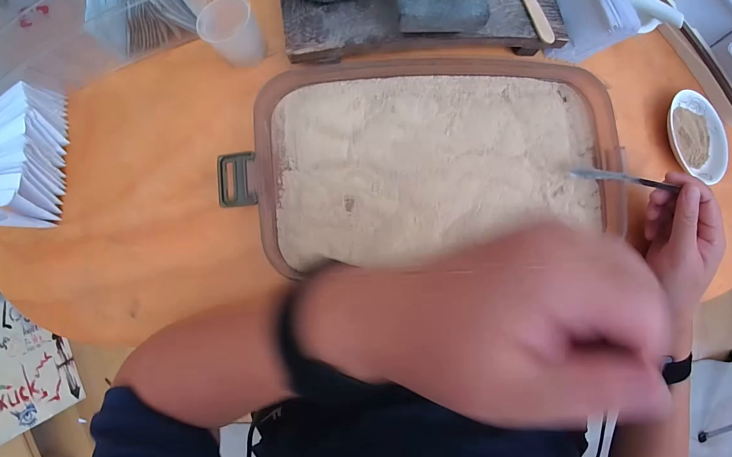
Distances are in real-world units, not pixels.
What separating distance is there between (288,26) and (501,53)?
0.18m

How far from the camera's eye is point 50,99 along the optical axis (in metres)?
0.29

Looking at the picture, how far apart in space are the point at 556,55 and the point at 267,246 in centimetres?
29.8

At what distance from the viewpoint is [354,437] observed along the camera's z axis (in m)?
0.28

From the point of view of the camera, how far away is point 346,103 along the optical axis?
0.30 metres

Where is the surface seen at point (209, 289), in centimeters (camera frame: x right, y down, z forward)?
(-13.4, 5.1, 31.6)

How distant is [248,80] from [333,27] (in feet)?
0.29

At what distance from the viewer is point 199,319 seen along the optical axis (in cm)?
23.1

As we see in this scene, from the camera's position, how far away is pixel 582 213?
29.9cm

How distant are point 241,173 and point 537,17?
264 millimetres

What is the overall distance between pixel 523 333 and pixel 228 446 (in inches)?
13.02

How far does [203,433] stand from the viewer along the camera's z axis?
0.23 m

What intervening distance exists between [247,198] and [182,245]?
8.5 cm

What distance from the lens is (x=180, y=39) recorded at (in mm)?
304

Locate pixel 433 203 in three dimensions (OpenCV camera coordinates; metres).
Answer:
(0.052, -0.019, 0.299)

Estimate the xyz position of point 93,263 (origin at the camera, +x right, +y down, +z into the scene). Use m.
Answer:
(-0.258, 0.026, 0.309)

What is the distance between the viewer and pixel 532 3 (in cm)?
26.3

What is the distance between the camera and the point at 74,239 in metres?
0.31
